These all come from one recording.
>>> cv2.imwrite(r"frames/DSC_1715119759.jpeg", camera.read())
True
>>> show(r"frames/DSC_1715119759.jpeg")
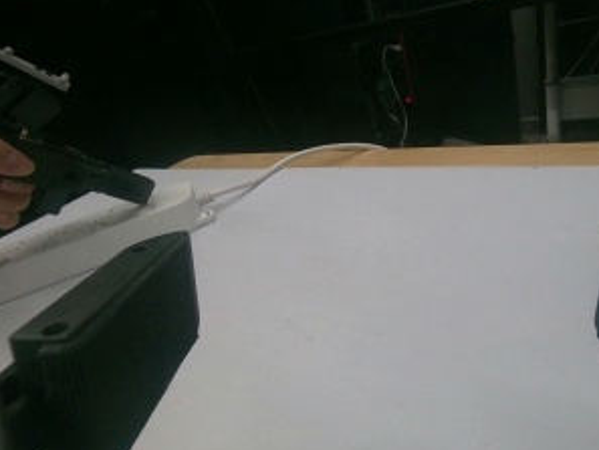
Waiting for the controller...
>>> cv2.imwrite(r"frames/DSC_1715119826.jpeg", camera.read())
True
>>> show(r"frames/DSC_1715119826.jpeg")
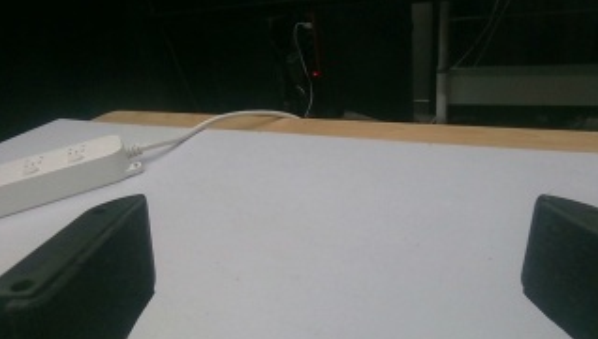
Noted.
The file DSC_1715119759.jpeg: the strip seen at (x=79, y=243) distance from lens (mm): 416
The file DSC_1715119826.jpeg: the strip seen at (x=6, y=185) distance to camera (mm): 378
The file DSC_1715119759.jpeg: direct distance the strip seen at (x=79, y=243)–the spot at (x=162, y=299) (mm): 375
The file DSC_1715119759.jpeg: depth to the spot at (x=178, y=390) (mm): 242
